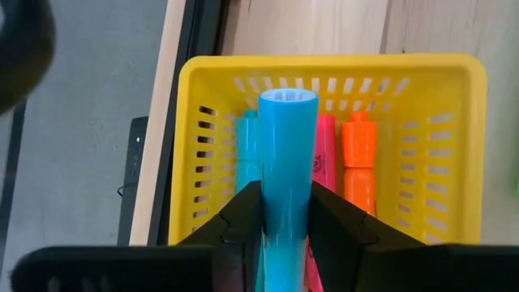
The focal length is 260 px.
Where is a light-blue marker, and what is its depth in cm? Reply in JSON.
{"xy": [287, 105], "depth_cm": 7.3}
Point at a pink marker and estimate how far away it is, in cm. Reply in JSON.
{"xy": [325, 157], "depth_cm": 13.4}
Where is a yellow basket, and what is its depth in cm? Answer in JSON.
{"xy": [420, 90], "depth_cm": 10.8}
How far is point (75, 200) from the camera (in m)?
1.280
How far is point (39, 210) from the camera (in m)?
1.331
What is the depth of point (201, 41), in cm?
16.1
